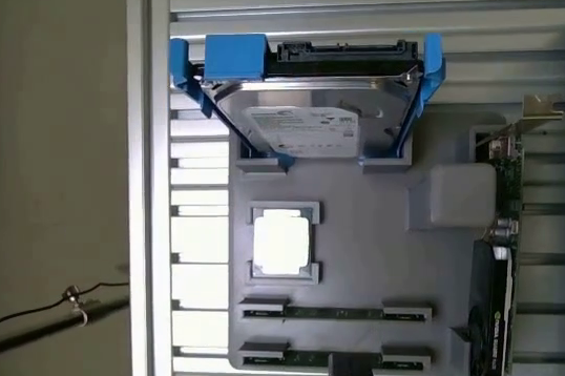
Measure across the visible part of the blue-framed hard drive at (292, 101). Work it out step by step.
True size ~ 11.1 cm
Endpoints: (196, 101), (427, 101)
Apparent size = 427 - 196 = 231 px
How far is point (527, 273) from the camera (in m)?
0.327
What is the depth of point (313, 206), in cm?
31.9
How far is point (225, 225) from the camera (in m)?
0.343
